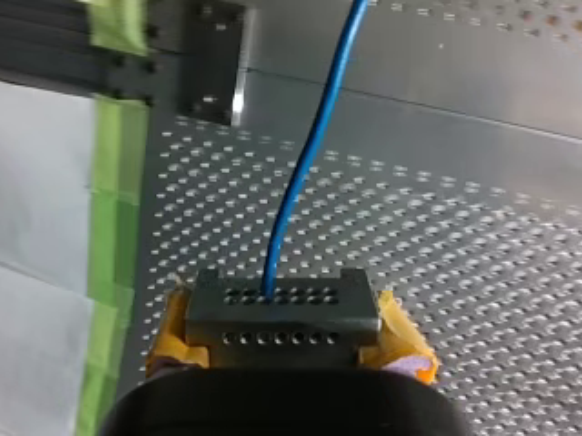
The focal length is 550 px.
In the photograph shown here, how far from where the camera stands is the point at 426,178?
0.470m

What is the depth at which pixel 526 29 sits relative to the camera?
424 mm

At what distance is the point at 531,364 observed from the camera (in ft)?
1.635

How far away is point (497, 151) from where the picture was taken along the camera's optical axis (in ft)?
1.483

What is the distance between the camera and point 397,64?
17.64 inches

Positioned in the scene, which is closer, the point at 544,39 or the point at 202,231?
the point at 544,39

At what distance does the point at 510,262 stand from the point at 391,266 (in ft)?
0.324

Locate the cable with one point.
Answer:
(311,155)

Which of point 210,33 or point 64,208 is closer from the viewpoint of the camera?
point 210,33

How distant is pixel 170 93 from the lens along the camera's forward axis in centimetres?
49.2

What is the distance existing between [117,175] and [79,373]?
0.805 feet

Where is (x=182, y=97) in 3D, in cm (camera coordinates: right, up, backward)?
(-9.7, 10.8, -48.9)

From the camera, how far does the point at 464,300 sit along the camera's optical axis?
19.45 inches

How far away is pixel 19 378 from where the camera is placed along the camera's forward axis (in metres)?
0.637

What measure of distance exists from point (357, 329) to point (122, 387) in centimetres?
55.0

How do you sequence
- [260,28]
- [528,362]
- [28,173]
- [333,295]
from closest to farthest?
[333,295]
[260,28]
[528,362]
[28,173]

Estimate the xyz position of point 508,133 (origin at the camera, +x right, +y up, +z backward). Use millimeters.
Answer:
(173, 67, -447)

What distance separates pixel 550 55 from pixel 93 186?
1.360 feet
